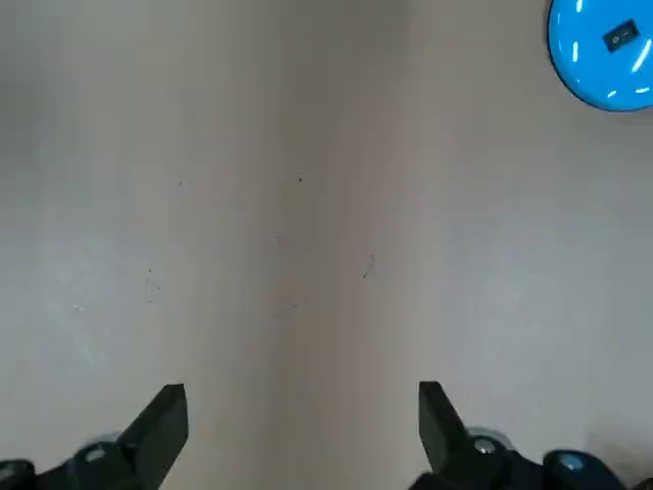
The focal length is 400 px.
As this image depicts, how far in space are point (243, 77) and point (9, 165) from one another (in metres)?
0.21

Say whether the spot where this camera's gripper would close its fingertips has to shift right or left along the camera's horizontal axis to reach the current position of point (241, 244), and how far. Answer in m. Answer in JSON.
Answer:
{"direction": "left", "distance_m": 0.066}

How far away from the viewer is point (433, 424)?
4.63 inches

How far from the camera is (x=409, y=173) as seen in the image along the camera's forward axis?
339 mm

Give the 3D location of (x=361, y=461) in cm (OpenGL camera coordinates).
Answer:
(3.2, -20.4, -37.2)

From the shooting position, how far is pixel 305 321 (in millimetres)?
353

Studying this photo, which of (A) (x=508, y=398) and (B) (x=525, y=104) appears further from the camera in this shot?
(A) (x=508, y=398)

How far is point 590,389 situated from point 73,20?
0.56m

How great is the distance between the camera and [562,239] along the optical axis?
1.151ft

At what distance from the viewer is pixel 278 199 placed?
1.112ft

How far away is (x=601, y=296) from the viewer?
14.13 inches

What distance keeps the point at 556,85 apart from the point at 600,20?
52 millimetres

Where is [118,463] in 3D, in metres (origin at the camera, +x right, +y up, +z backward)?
(-0.049, -0.051, -0.092)

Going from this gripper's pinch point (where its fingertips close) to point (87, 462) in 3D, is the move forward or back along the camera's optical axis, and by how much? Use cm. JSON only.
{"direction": "back", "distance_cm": 6.3}

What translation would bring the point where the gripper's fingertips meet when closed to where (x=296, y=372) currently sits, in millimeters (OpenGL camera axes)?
(-20, -59, -203)

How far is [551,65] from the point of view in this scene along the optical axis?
33.2cm

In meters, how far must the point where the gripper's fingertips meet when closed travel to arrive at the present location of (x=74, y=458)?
0.08

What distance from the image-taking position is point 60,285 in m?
0.34

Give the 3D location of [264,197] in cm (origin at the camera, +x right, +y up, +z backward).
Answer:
(-5.4, 4.2, -33.8)

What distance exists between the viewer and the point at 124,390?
1.170ft

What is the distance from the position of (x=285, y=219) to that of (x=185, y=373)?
166 millimetres

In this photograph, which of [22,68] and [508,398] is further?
[508,398]

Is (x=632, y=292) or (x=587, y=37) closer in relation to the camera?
(x=587, y=37)

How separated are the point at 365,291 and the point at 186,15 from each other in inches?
10.78

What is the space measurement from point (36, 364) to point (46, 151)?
0.19 meters
